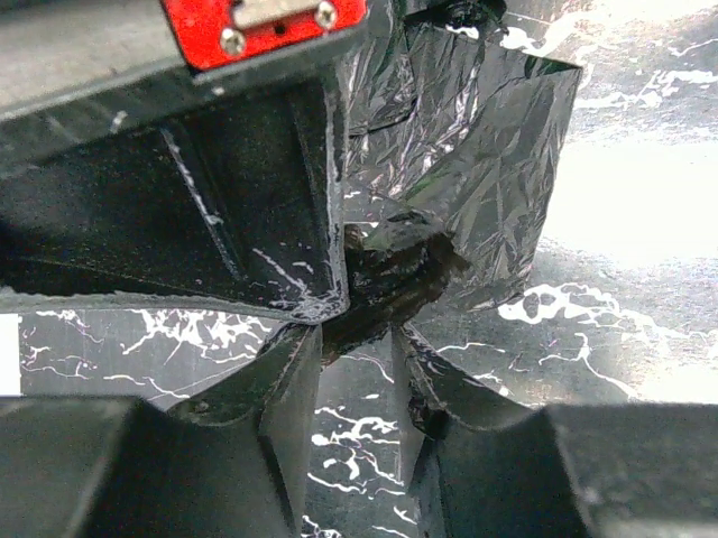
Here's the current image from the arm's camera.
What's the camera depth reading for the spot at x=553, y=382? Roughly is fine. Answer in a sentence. The spot at x=553, y=382 sits 29 centimeters from the camera.
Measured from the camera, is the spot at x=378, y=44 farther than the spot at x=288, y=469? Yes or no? yes
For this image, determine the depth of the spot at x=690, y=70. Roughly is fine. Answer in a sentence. Along the camera's viewing axis, the spot at x=690, y=70 is 25 centimeters out.
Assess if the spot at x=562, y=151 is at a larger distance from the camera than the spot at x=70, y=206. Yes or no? yes
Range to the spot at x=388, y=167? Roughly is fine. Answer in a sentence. In camera coordinates, the spot at x=388, y=167 has a depth of 32 centimeters.
